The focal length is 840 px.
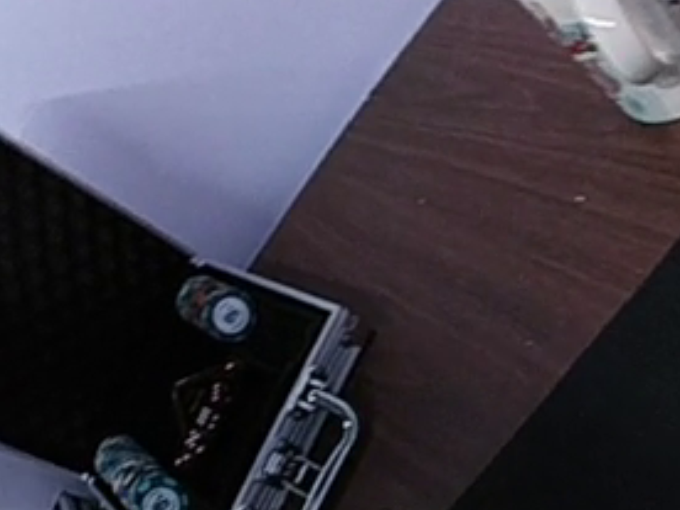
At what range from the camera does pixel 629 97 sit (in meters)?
0.431

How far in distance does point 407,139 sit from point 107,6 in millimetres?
265

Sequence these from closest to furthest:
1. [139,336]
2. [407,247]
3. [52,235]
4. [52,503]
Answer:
[407,247] → [52,235] → [139,336] → [52,503]

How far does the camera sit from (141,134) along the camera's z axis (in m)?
0.682

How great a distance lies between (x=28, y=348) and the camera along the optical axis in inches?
23.81

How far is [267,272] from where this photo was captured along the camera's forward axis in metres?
0.659

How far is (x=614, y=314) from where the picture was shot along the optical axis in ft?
1.310

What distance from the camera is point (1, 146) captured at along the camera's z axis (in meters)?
0.559

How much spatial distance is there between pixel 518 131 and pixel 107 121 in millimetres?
336

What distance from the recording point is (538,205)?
1.568 feet

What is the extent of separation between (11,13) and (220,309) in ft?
0.933

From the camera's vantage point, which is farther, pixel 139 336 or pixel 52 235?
pixel 139 336

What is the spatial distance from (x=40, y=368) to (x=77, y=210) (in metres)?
0.122

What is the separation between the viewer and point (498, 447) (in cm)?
41.0

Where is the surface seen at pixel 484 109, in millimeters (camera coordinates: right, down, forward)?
(97, -101, 565)

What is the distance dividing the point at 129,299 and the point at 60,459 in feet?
0.456

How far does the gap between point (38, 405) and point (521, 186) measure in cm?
39.6

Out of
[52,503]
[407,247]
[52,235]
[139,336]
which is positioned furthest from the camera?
[52,503]

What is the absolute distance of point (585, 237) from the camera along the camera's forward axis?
439 millimetres

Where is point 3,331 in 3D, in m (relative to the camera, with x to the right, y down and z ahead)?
(-0.252, 0.050, 0.590)

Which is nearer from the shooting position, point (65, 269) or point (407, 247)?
point (407, 247)

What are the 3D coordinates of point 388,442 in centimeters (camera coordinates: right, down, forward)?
(2.7, 10.7, 46.9)
